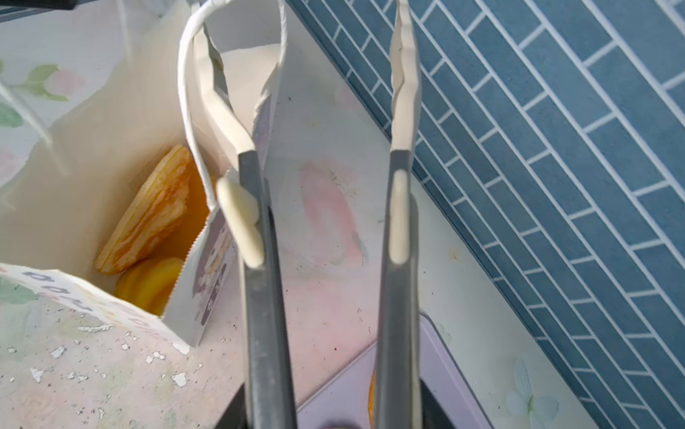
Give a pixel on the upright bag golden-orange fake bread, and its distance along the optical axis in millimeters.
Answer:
[149, 208], 315 millimeters

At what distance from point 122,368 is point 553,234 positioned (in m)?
0.609

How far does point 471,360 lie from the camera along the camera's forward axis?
22.82 inches

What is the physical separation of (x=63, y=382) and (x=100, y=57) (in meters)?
0.413

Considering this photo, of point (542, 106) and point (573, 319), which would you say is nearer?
point (542, 106)

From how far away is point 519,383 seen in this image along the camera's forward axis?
1.977ft

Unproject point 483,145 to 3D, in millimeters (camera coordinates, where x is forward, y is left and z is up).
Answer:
(551, -224, 103)

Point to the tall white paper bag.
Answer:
(54, 193)

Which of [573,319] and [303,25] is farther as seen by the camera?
[303,25]

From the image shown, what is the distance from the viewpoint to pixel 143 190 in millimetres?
306

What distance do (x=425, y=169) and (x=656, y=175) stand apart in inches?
12.73

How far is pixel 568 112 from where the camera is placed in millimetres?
443

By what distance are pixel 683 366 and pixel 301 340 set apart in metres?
0.525

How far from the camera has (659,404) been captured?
1.798 feet

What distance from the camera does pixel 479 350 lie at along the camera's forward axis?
1.939 ft

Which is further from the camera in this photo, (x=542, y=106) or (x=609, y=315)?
(x=609, y=315)

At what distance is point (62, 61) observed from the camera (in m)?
0.461

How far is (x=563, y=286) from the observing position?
57.0 cm

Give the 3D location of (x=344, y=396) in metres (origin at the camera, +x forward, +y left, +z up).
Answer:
(0.473, -0.001, -0.230)
